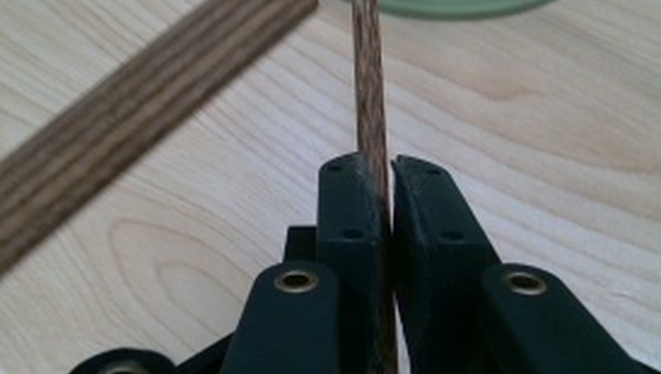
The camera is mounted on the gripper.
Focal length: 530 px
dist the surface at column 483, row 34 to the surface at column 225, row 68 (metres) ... 0.100
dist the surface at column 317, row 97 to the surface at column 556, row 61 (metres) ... 0.092
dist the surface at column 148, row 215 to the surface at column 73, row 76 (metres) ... 0.070
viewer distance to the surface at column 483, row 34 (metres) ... 0.204
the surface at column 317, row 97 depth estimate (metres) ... 0.188
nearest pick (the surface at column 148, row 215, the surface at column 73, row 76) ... surface at column 148, row 215
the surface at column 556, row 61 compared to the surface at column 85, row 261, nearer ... surface at column 85, row 261
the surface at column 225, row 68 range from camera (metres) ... 0.190
